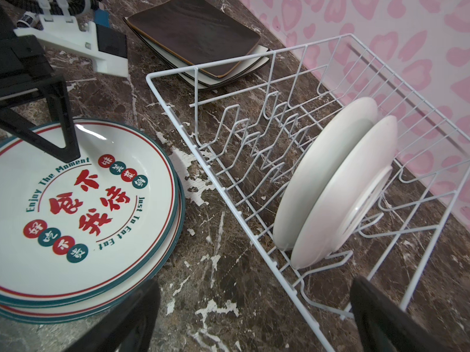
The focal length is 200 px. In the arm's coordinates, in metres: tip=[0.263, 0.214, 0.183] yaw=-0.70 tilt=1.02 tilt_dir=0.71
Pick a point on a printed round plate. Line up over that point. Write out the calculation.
Printed round plate: pixel (84, 308)
Spot straight below the gripper: (214, 296)
Offset right in the picture ≈ -0.124 m
Offset up in the picture ≈ -0.010 m
Picture right, in the arm's axes = (cos(yaw), sin(yaw)) = (cos(-0.70), sin(-0.70)) = (0.765, -0.644)
Picture up, in the arm's axes = (-sin(yaw), cos(yaw)) = (0.644, 0.765)
Move = offset right × picture right + offset up × picture up = -0.124 × (0.765, -0.644) + (-0.010) × (0.644, 0.765) = (-0.101, 0.072) m
Goal = tip + move = (0.263, 0.214) + (-0.101, 0.072) = (0.162, 0.286) m
Length of the move = √((-0.101)² + 0.072²) = 0.124 m
Lined up to begin with (within 0.02 m)? 0.124 ≥ 0.02, so no
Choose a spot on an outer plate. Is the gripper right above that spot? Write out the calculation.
Outer plate: pixel (321, 237)
Spot straight below the gripper: (214, 296)
Offset right in the picture ≈ 0.085 m
Offset up in the picture ≈ 0.044 m
Picture right, in the arm's axes = (cos(yaw), sin(yaw)) = (cos(-0.70), sin(-0.70)) = (0.765, -0.644)
Picture up, in the arm's axes = (-sin(yaw), cos(yaw)) = (0.644, 0.765)
Move = offset right × picture right + offset up × picture up = 0.085 × (0.765, -0.644) + 0.044 × (0.644, 0.765) = (0.093, -0.021) m
Goal = tip + move = (0.263, 0.214) + (0.093, -0.021) = (0.356, 0.193) m
Length of the move = √(0.093² + (-0.021)²) = 0.095 m
Lined up (within 0.02 m)? 0.095 ≥ 0.02, so no
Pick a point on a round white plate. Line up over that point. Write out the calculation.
Round white plate: pixel (353, 121)
Spot straight below the gripper: (214, 296)
Offset right in the picture ≈ 0.092 m
Offset up in the picture ≈ 0.125 m
Picture right, in the arm's axes = (cos(yaw), sin(yaw)) = (cos(-0.70), sin(-0.70)) = (0.765, -0.644)
Picture up, in the arm's axes = (-sin(yaw), cos(yaw)) = (0.644, 0.765)
Move = offset right × picture right + offset up × picture up = 0.092 × (0.765, -0.644) + 0.125 × (0.644, 0.765) = (0.151, 0.036) m
Goal = tip + move = (0.263, 0.214) + (0.151, 0.036) = (0.414, 0.250) m
Length of the move = √(0.151² + 0.036²) = 0.155 m
Lined up to begin with (within 0.02 m)? 0.155 ≥ 0.02, so no
